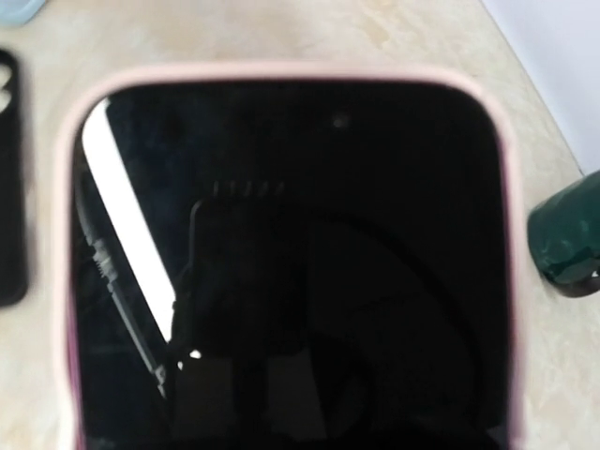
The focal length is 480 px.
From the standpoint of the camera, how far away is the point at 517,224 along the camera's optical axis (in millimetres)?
380

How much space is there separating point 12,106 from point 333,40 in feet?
0.79

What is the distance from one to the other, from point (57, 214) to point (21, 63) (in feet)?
0.33

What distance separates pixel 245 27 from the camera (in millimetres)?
336

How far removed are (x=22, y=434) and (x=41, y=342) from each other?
44mm

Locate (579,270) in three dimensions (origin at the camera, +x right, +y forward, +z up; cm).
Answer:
(21.6, 33.0, -3.4)

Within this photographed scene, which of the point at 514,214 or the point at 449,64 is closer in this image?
the point at 514,214

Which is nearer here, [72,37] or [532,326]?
[72,37]

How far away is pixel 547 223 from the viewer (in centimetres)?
35.7

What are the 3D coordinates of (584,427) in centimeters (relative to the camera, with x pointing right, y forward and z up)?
(23.3, 33.3, -16.3)

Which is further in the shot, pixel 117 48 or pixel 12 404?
pixel 117 48

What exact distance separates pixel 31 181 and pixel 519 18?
0.52 metres

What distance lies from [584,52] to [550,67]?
0.140 feet

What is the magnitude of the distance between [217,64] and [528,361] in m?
0.31

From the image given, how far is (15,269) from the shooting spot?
21.4 cm

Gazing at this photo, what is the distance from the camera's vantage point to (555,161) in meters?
0.44

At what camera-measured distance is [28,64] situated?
0.26m

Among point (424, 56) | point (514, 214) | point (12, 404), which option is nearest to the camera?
point (12, 404)

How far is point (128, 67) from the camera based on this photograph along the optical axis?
11.21 inches

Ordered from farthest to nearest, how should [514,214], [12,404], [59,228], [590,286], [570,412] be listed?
[514,214] > [570,412] > [590,286] > [59,228] > [12,404]

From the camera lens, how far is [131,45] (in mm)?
291

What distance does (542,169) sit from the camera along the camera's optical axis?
0.42 meters

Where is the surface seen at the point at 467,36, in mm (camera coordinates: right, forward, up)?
(176, 456, 194)
